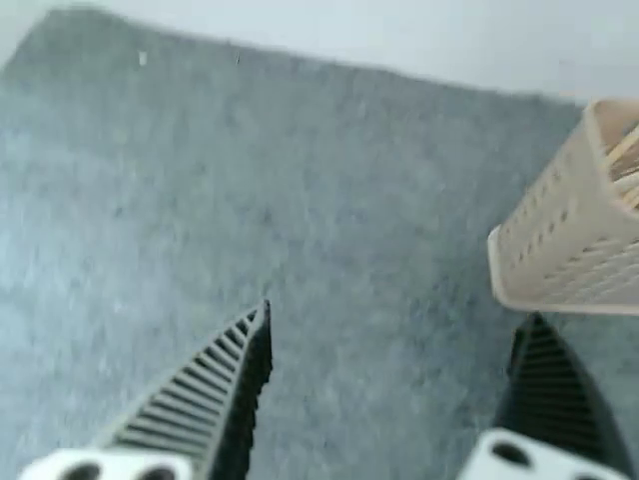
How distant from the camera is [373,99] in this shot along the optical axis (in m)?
0.394

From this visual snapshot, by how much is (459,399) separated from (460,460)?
0.038 meters

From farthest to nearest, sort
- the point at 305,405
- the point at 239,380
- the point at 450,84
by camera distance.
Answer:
the point at 450,84 > the point at 305,405 > the point at 239,380

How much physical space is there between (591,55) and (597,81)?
3.1 cm

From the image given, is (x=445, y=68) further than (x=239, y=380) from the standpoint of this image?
Yes

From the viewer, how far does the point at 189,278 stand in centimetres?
34.4

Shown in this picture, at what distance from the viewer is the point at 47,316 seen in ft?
1.112

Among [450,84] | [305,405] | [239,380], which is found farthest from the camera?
[450,84]

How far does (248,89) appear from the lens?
405mm

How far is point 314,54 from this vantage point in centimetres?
43.3

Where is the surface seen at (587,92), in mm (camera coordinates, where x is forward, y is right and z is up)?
(429, 255, 143)

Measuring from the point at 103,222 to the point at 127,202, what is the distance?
24 millimetres

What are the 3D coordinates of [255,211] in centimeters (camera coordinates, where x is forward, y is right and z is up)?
(36.2, -5.1, 2.6)

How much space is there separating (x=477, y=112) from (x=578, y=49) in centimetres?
10.8

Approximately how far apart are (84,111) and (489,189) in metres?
0.355

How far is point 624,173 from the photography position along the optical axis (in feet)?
0.815

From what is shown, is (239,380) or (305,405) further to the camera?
(305,405)

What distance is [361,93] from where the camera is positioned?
1.301ft

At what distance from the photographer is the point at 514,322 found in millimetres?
325

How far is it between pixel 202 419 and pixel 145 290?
28.0 centimetres

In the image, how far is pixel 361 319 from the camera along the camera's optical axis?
33.0cm

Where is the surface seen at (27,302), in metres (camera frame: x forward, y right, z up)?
(0.343, -0.221, -0.045)

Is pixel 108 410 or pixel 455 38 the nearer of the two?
pixel 108 410
